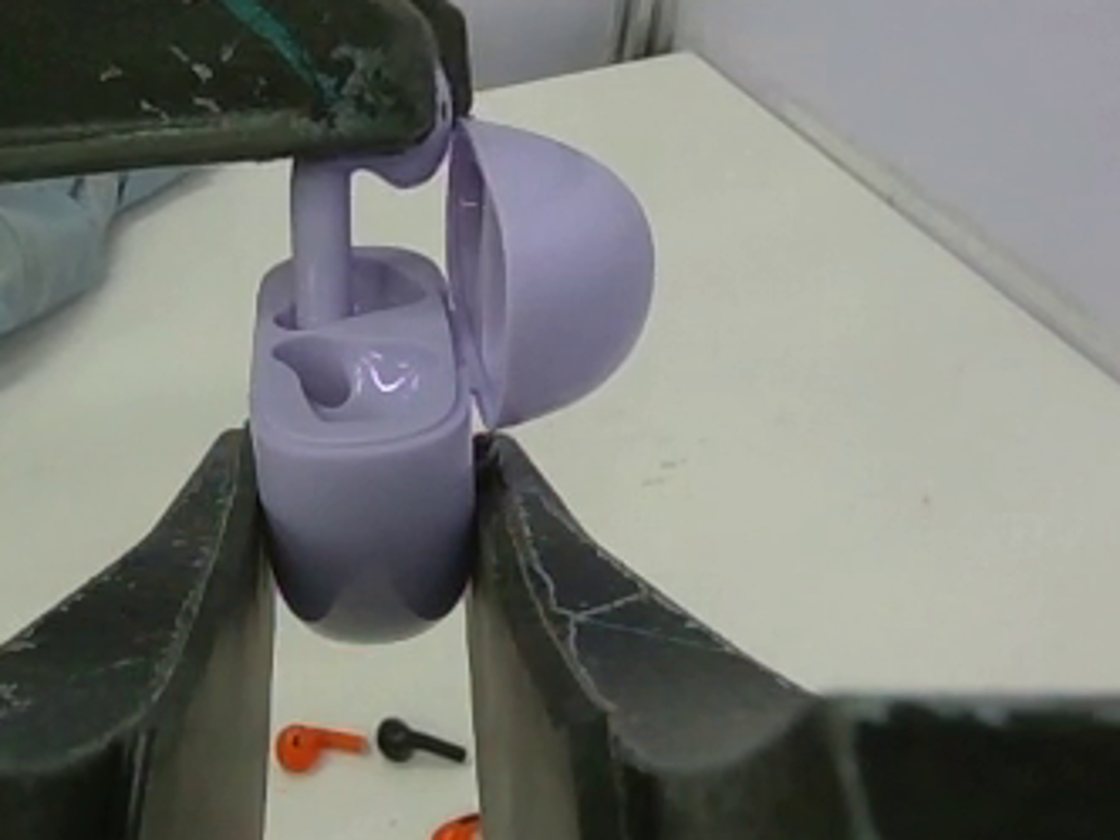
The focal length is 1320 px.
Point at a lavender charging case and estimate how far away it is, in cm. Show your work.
Location: (382, 355)
Endpoints: (352, 639), (505, 125)
Span in the image = sqrt((505 - 352)^2 + (639 - 125)^2) = 536 px
True span ≈ 5.2 cm
Depth = focal length * true span / span in the image = 1320 * 5.2 / 536 = 12.8 cm
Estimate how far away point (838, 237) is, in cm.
73.9
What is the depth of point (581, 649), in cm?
8.7
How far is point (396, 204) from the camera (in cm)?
74.1
